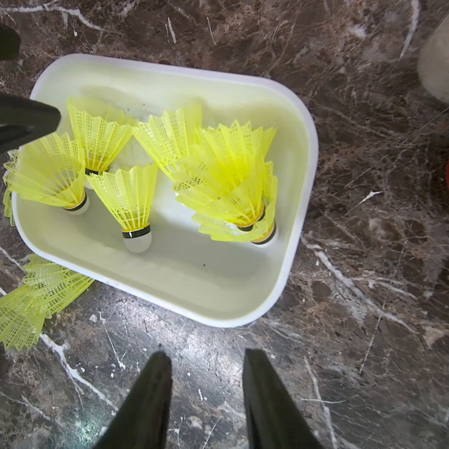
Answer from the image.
which direction should the robot hand go, and how much, to face the shuttlecock near [125, 190] straight on
Left 71mm, up 7mm
The shuttlecock near [125, 190]: how far in front of the fingers, along the direction the hand points?
142mm
